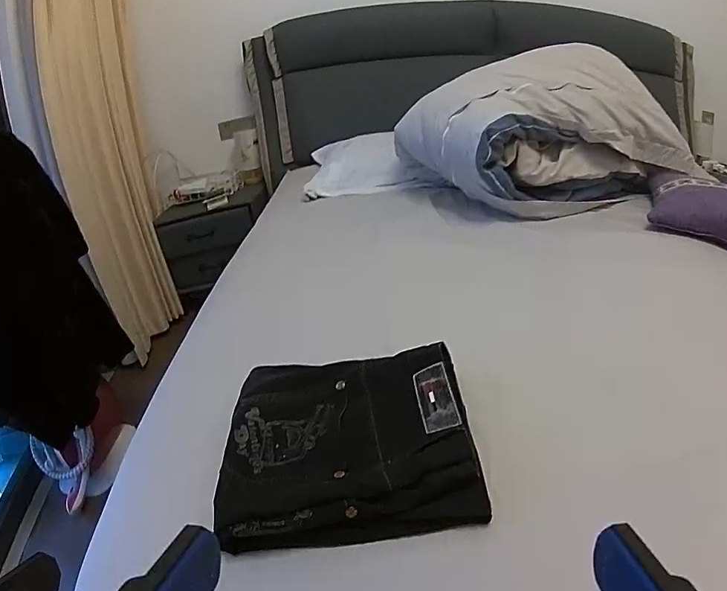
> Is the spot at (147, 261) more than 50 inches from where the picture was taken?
yes
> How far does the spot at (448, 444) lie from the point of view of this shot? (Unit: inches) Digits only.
16.2
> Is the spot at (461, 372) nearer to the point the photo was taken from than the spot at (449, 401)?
no
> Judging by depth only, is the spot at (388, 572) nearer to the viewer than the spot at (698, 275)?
yes
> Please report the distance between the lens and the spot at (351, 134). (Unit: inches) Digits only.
76.1
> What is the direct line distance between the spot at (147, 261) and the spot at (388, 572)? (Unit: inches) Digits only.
70.3
